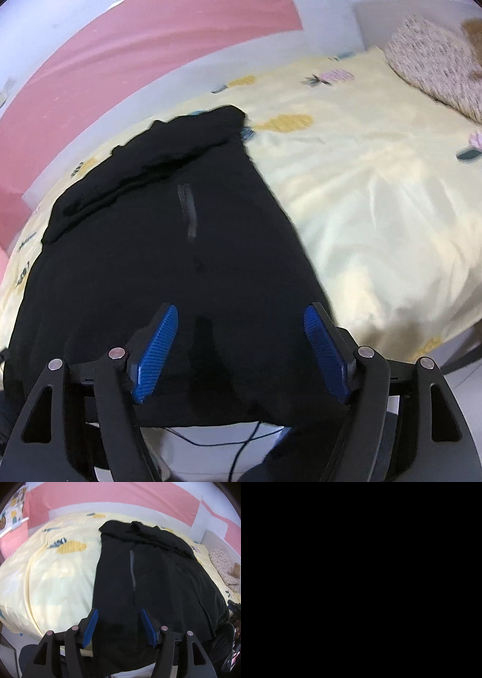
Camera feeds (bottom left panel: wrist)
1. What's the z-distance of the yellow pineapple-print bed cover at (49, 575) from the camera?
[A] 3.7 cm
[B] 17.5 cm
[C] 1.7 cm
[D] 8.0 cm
B
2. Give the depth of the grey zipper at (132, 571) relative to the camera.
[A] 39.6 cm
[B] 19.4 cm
B
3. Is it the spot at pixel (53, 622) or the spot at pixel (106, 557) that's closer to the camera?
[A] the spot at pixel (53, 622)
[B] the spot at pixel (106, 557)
A
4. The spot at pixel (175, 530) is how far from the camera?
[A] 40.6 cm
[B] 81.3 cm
B
